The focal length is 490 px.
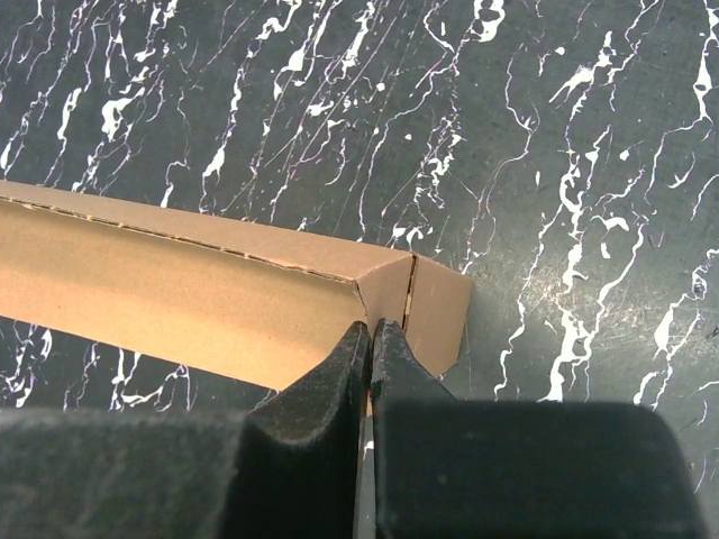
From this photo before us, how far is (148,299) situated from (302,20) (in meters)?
0.30

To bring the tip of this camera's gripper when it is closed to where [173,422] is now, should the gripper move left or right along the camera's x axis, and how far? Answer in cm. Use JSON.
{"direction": "left", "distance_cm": 1.7}

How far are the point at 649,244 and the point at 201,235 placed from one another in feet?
0.93

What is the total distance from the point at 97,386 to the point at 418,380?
1.424ft

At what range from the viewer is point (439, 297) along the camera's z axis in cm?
24.7

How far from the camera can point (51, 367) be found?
463 millimetres

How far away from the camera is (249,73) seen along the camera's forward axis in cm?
42.6

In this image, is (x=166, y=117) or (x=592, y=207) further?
(x=166, y=117)

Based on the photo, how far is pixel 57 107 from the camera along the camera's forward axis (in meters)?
0.49

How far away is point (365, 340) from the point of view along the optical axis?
127mm

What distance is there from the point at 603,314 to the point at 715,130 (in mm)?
143

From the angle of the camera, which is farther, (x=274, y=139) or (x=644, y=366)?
(x=274, y=139)

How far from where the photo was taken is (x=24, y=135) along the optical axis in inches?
19.82

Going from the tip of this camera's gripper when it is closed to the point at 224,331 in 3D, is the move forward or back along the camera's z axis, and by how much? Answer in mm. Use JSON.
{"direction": "forward", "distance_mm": 48}

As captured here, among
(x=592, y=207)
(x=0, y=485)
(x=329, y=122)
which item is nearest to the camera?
(x=0, y=485)

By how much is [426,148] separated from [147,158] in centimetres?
25.4

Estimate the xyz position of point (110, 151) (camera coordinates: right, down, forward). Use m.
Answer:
(-0.228, -0.109, 0.466)

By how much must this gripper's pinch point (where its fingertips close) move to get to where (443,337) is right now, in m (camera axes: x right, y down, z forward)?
(0.044, 0.020, 0.126)

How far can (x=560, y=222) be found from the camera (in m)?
0.33

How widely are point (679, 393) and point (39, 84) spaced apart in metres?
0.62

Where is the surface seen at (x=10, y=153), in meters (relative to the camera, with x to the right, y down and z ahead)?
(-0.343, -0.115, 0.507)

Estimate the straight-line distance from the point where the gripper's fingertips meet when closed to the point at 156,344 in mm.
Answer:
107

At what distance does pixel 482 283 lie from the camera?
34.4 centimetres

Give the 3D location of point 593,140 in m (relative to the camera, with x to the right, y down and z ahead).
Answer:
(0.165, -0.090, 0.329)

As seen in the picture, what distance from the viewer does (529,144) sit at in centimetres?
34.3

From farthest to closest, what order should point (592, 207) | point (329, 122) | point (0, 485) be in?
1. point (329, 122)
2. point (592, 207)
3. point (0, 485)

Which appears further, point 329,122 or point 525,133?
point 329,122
